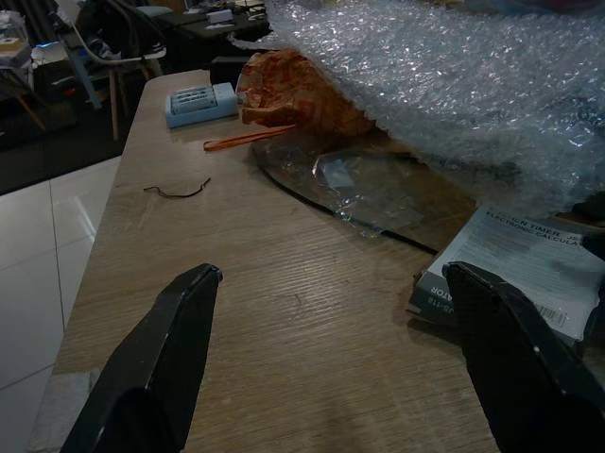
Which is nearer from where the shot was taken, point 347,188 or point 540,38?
point 540,38

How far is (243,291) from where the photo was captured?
9.09 inches

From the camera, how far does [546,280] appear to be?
19.3 cm

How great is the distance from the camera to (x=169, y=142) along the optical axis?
409 millimetres

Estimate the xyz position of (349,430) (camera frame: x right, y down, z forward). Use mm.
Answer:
(18, 88, 164)

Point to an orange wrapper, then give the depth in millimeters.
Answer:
[293, 95], 325 millimeters

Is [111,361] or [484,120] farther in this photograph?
[484,120]

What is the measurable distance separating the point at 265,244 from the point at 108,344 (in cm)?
10.8

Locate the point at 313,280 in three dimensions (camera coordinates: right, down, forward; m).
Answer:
(0.004, 0.034, 0.232)

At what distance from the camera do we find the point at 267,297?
8.86 inches

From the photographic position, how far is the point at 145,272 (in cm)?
25.2

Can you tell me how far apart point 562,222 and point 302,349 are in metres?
0.163

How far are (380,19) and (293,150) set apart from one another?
126 mm

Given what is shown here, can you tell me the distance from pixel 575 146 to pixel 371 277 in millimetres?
124

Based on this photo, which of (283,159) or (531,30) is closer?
(531,30)

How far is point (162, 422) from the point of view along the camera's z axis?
6.9 cm

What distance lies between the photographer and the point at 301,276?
235mm

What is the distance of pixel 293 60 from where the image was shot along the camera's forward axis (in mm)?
343
